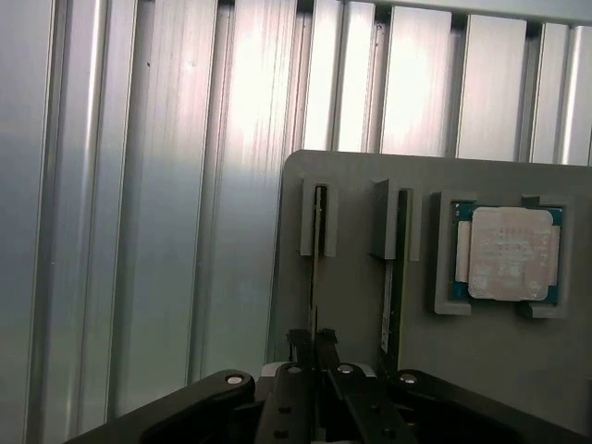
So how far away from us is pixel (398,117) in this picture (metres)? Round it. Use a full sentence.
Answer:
Pixel (398,117) lies at roughly 0.18 m from the camera.
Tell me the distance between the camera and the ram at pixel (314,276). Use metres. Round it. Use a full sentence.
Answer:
Measured from the camera, the ram at pixel (314,276) is 0.15 m away.
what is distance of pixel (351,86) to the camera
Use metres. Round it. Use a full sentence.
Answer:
The distance between the camera and pixel (351,86) comes out to 0.18 m.
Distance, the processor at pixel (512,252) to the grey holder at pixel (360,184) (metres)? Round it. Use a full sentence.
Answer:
The 3D distance between the processor at pixel (512,252) and the grey holder at pixel (360,184) comes to 0.08 m.
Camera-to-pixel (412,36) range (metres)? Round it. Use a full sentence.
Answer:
In camera coordinates, pixel (412,36) has a depth of 0.18 m.
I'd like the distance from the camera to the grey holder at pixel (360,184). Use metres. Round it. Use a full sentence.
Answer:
The distance between the camera and the grey holder at pixel (360,184) comes out to 0.17 m.
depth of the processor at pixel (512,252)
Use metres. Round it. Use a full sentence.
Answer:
In this image, the depth of the processor at pixel (512,252) is roughly 0.16 m.
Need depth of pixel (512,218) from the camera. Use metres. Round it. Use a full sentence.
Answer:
The distance from the camera to pixel (512,218) is 0.16 m.
